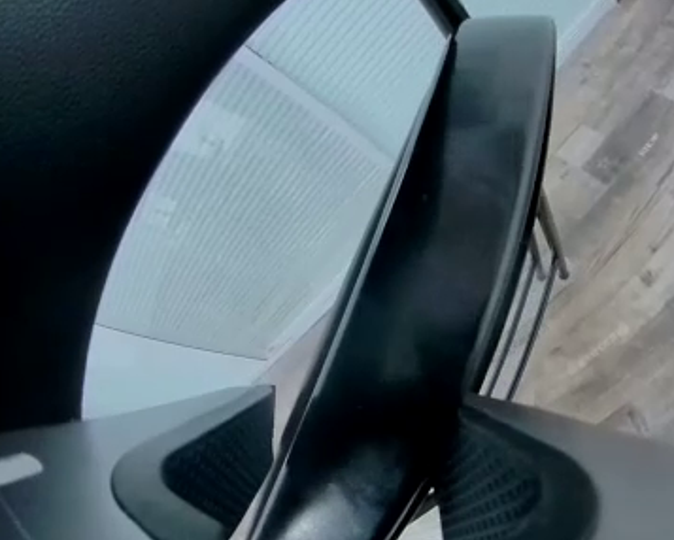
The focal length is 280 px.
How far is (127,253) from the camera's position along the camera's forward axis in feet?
2.69

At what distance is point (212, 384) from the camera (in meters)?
1.54

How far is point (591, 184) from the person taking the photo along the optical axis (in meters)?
0.60

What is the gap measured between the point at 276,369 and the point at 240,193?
1.10 meters

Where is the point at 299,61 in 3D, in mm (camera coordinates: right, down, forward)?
(-95, -501, 587)

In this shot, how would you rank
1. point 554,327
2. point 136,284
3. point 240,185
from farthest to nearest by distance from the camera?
point 136,284 → point 240,185 → point 554,327

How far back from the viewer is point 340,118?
0.71m

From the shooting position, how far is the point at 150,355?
3.992 ft

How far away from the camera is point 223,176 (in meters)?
0.76

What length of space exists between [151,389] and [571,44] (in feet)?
8.40

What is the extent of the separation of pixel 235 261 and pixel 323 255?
0.33 meters

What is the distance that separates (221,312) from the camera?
115.6cm

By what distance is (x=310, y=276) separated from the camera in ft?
3.82

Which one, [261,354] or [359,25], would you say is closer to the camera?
[359,25]

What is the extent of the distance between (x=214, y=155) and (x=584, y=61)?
127.7 cm

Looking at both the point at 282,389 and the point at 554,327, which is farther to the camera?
the point at 282,389

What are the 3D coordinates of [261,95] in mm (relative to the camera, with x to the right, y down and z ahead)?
(-192, -433, 629)

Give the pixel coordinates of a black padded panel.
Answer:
(452, 286)
